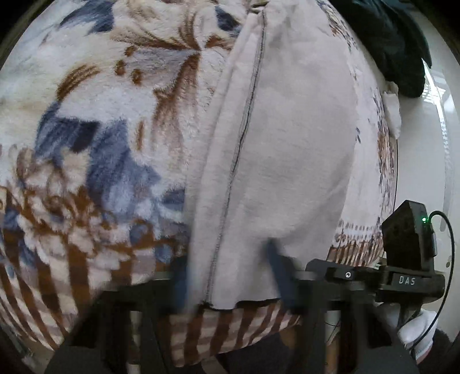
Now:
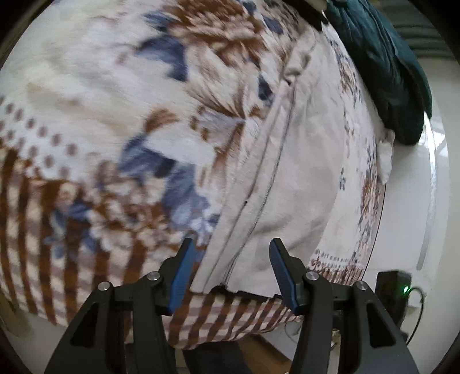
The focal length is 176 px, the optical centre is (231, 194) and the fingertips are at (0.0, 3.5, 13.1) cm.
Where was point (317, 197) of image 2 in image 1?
[331, 144]
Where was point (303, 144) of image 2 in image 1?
[291, 71]
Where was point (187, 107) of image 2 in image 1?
[112, 53]
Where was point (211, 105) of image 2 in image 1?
[146, 43]
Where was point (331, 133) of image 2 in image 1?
[329, 63]
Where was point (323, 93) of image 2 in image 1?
[305, 20]
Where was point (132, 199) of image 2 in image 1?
[51, 190]
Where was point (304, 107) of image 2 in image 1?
[281, 27]
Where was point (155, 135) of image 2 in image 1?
[70, 98]
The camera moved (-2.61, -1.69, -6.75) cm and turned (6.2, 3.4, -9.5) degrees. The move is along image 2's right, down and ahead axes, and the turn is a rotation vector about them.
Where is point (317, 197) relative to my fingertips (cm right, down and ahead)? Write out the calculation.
Same point in image 1: (331, 144)
Lens distortion: too large to triangulate
Depth by eye ≈ 21.0 cm
Right of the camera ≈ 11.3 cm
Down from the camera ≈ 0.4 cm
From the fingertips = (right, down, depth) - fingertips = (11.3, 0.4, 21.0) - (0.0, 3.5, 13.1) = (11.3, -3.1, 7.9) cm
Between the fingers? no
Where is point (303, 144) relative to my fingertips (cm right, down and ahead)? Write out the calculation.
Same point in image 1: (291, 71)
Lens distortion: too large to triangulate
Depth by eye ≈ 19.3 cm
Right of the camera ≈ 8.7 cm
Down from the camera ≈ -5.9 cm
From the fingertips = (right, down, depth) - fingertips = (8.7, -5.9, 19.3) - (0.0, 3.5, 13.1) = (8.7, -9.4, 6.2) cm
Between the fingers? no
